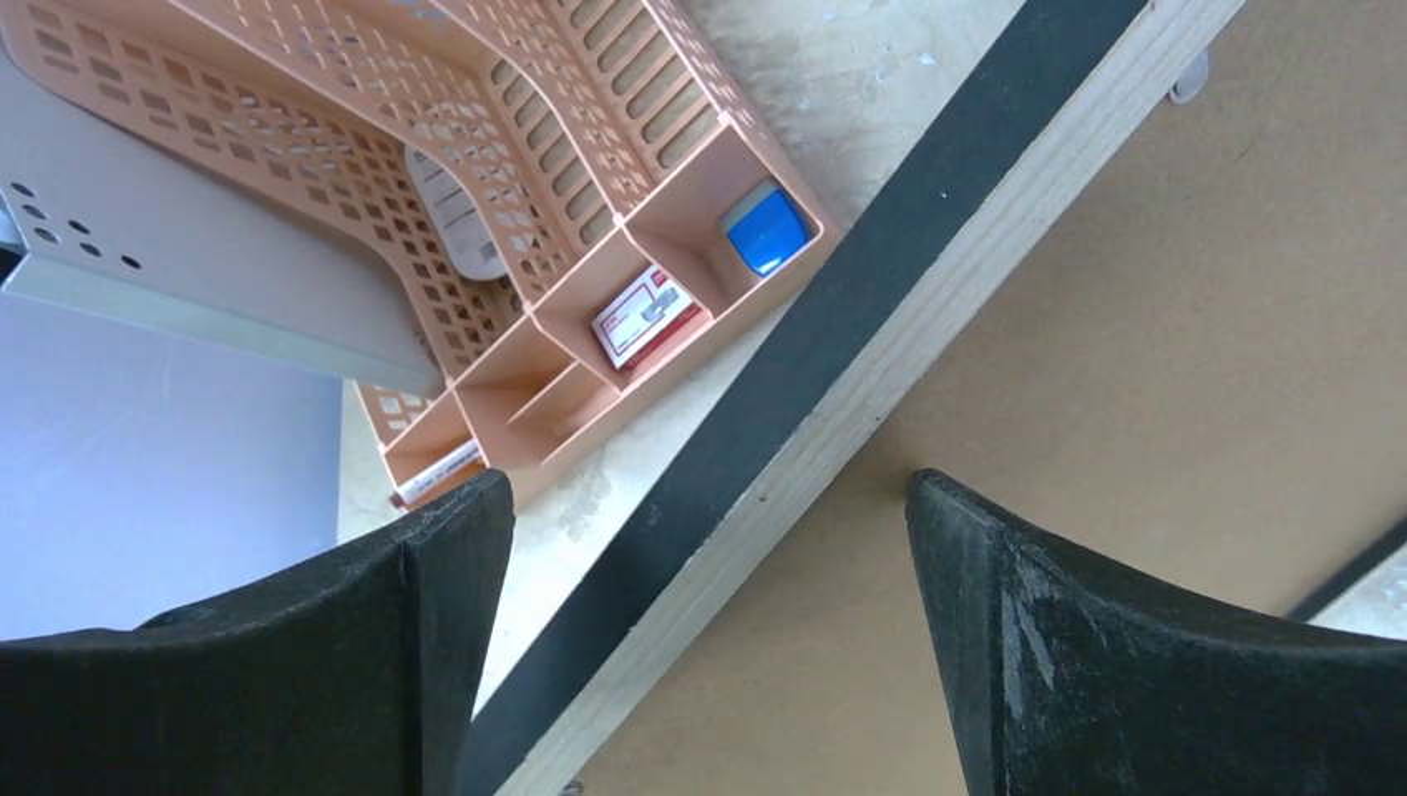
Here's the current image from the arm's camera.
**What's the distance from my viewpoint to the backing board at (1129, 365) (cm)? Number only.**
15.6

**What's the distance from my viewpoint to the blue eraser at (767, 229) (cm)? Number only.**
42.9

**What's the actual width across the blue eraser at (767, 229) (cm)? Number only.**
4.5

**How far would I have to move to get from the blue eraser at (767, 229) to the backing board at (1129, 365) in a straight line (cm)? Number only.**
29.6

